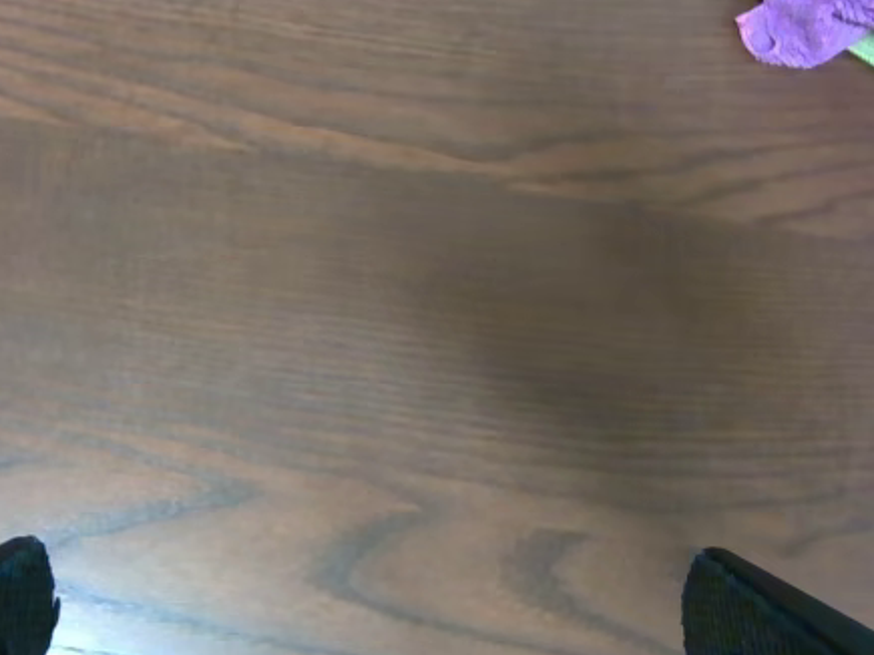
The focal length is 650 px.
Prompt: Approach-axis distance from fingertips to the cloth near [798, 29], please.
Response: The forward distance from the fingertips along the gripper's pointing direction to the cloth near [798, 29] is 35.5 cm.

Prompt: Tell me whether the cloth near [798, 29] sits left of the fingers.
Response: nope

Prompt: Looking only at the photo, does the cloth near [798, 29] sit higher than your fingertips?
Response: Yep.

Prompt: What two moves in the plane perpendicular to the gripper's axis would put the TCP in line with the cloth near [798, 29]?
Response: To center the cloth near [798, 29] on the tool axis, the gripper moves 25.4 cm right and 8.9 cm up.

